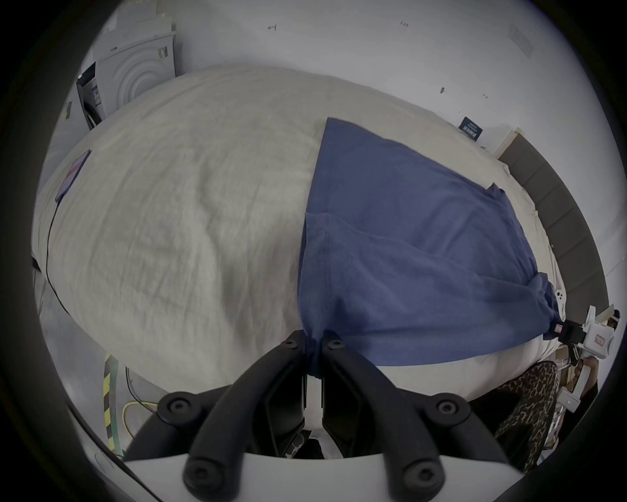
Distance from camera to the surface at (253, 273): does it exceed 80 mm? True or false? True
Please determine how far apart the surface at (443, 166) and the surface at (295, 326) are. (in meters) Just about 0.429 m.
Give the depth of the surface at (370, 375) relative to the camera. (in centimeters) 6.2 cm.
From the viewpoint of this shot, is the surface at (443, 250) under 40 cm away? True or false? True
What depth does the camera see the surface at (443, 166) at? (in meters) I'd estimate 0.315 m.
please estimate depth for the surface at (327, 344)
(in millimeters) Looks like 87 mm.
